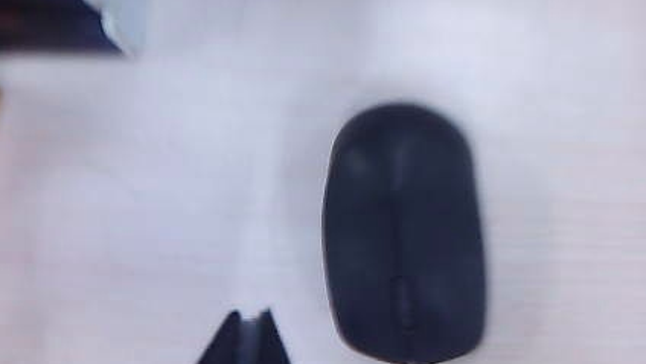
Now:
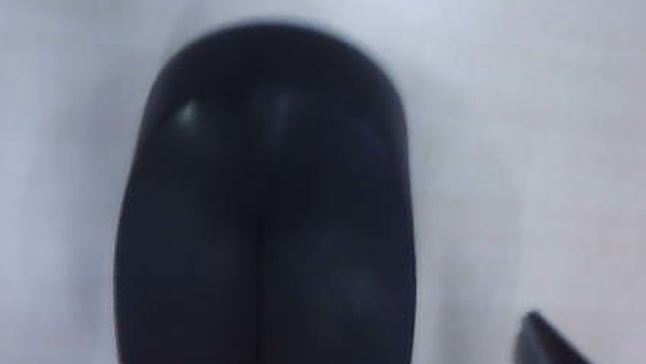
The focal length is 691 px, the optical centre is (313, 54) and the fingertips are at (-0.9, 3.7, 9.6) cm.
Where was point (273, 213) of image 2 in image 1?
[402, 198]
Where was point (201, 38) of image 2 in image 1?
[358, 116]
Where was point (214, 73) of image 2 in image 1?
[366, 128]
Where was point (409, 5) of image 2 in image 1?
[470, 87]
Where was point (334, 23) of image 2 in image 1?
[428, 100]
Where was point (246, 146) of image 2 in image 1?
[385, 164]
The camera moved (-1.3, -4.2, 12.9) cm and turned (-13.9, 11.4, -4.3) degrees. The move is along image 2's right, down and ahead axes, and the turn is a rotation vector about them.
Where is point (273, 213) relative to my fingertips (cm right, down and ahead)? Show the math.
Same point in image 1: (402, 198)
Lens distortion: small
Without the rotation = (402, 198) rotated by (13.9, -11.4, 4.3) degrees = (258, 29)
Shift in y = 29 − 213 = -184 px
Pixels from centre = 29 − 54 = -25 px
Depth = (focal length × move down − pixels from centre × move ahead) / shift = (691 × (-4.2) − (-25) × 12.9) / (-184) = (-2902.2 − (-322.5)) / (-184) = -2579.7 / (-184) = 14.0 cm
Right of the camera = (x − centre x) × depth / focal length = (273 − 313) × 14.0 / 691 = -0.8 cm
Down from the camera = (y − centre y) × depth / focal length = (213 − 54) × 14.0 / 691 = 3.2 cm
Offset = (right, down, depth) − fingertips = (-0.8, 3.2, 14.0) − (-0.9, 3.7, 9.6) = (0.1, -0.5, 4.4) cm
Would closing now pinch that exact spot? no
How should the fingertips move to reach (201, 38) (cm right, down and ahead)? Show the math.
Same point in image 1: (358, 116)
Lens distortion: small
Without the rotation = (358, 116) rotated by (13.9, -11.4, 4.3) degrees = (221, -55)
Shift in y = -55 − 38 = -93 px
Pixels from centre = -55 − 54 = -109 px
Depth = (focal length × move down − pixels from centre × move ahead) / shift = (691 × (-4.2) − (-109) × 12.9) / (-93) = (-2902.2 − (-1406.1)) / (-93) = -1496.1 / (-93) = 16.1 cm
Right of the camera = (x − centre x) × depth / focal length = (201 − 313) × 16.1 / 691 = -2.6 cm
Down from the camera = (y − centre y) × depth / focal length = (38 − 54) × 16.1 / 691 = -0.4 cm
Offset = (right, down, depth) − fingertips = (-2.6, -0.4, 16.1) − (-0.9, 3.7, 9.6) = (-1.7, -4.1, 6.5) cm
Would closing now pinch that exact spot? no
